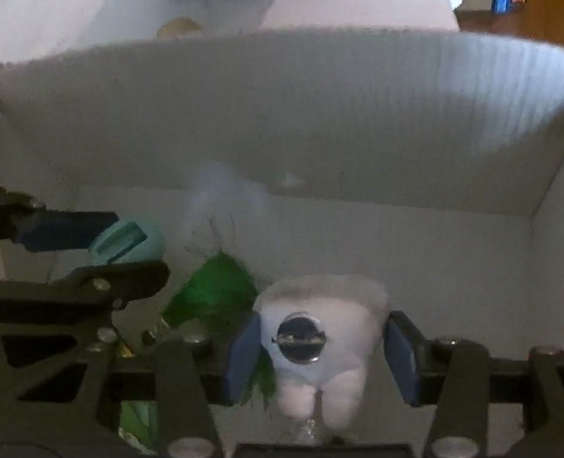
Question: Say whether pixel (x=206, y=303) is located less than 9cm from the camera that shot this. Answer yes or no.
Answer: no

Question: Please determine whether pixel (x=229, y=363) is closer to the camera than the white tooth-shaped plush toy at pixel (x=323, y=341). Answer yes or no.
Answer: yes

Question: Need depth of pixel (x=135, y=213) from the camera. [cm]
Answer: Pixel (x=135, y=213) sits about 23.9cm away.

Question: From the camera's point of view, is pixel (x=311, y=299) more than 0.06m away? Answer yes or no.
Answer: yes

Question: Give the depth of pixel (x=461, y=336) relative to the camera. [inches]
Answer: Somewhere near 6.9in.

